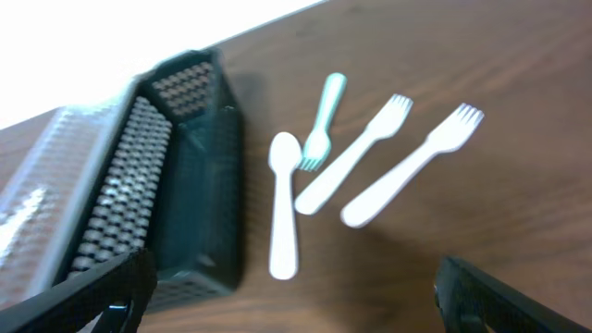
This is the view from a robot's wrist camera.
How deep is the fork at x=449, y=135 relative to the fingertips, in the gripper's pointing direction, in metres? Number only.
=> 0.199
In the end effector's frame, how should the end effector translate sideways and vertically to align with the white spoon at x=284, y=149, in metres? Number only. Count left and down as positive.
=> [0.012, 0.054]
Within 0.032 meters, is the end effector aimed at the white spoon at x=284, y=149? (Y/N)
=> N.
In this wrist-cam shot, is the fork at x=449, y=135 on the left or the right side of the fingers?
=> right
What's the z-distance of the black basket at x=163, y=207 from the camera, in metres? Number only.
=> 0.352
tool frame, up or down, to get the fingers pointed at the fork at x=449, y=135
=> down
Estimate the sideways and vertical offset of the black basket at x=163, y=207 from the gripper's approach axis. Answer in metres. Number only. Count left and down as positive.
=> [0.155, 0.120]
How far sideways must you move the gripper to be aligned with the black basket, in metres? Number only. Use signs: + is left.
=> 0.155
